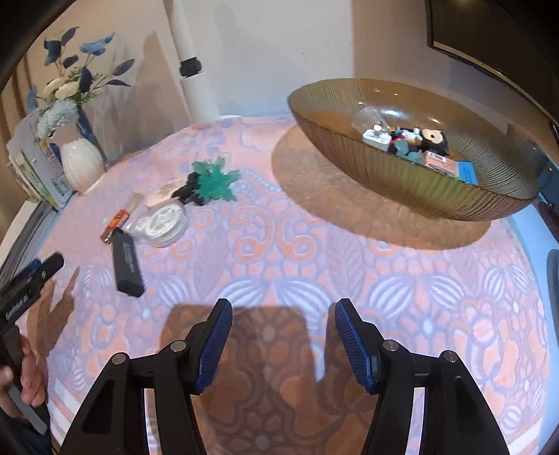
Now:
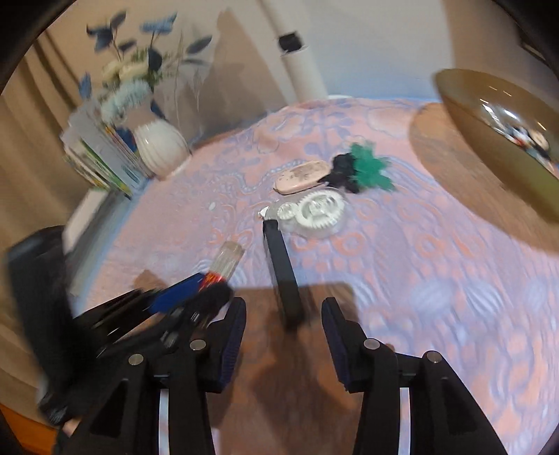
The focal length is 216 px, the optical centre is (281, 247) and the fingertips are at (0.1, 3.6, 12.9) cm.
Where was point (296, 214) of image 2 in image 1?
[146, 225]
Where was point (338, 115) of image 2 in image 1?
[216, 135]
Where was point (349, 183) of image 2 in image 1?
[194, 197]
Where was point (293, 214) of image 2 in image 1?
[144, 225]
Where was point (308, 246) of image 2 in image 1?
[153, 252]
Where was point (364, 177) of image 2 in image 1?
[205, 190]
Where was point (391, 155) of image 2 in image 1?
[245, 168]
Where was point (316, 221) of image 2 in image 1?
[156, 230]
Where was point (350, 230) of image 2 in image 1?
[185, 237]
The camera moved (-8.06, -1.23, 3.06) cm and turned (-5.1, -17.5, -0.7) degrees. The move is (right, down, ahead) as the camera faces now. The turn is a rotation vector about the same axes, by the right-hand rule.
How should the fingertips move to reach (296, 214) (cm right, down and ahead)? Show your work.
Same point in image 1: (146, 225)
Lens distortion: too large to triangulate
Depth ~ 17.2 cm
Right of the camera = (x - centre x) * depth / focal length = (296 - 281) * 17.2 / 216 = 1.2 cm
Down from the camera = (y - centre y) * depth / focal length = (214 - 247) * 17.2 / 216 = -2.6 cm
From the fingertips = (right, down, depth) - fingertips = (1.2, -2.6, 17.2) - (0.1, 3.6, 12.9) = (1.1, -6.2, 4.3) cm
Between the fingers? no
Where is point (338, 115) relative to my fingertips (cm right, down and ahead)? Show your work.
Same point in image 1: (216, 135)
Lens distortion: too large to triangulate
Depth ~ 23.4 cm
Right of the camera ~ 7.2 cm
Down from the camera ~ -17.0 cm
From the fingertips = (right, down, depth) - fingertips = (7.2, -17.0, 23.4) - (0.1, 3.6, 12.9) = (7.1, -20.6, 10.5) cm
Between the fingers? no
